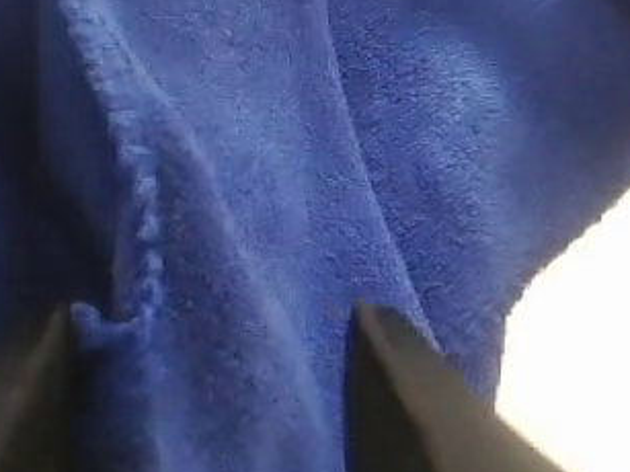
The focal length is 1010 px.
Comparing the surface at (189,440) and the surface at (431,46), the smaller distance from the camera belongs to the surface at (189,440).
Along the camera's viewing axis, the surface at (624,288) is 30 cm out.
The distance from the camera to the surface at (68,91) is 13 cm.
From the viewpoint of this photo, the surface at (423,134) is 18 cm away.
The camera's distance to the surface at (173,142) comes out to 13 cm.
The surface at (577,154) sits 20 cm from the camera.
